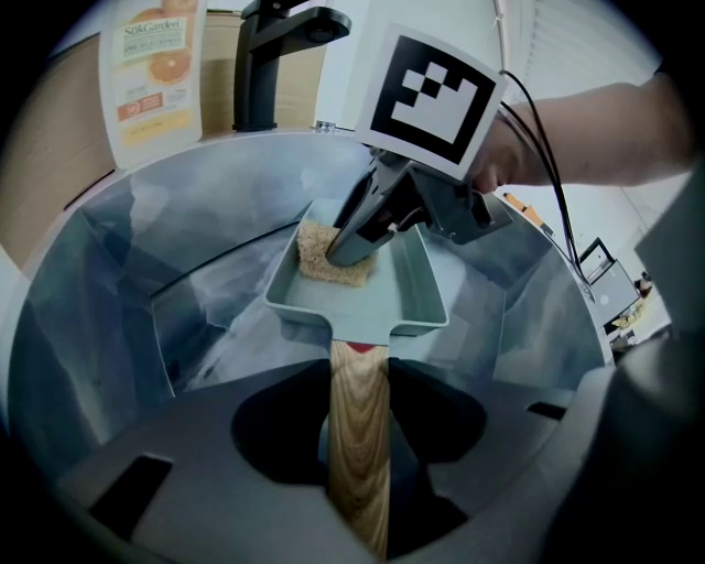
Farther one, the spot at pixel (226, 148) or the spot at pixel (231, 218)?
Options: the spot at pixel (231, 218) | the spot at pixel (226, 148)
the spot at pixel (231, 218)
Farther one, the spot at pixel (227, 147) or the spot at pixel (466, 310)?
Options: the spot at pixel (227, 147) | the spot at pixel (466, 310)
the spot at pixel (466, 310)
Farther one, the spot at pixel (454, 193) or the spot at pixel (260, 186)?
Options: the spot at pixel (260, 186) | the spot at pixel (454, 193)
the spot at pixel (260, 186)
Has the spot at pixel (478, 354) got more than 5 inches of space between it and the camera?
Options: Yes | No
Yes
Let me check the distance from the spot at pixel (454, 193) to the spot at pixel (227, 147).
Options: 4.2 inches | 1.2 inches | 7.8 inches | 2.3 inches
7.8 inches
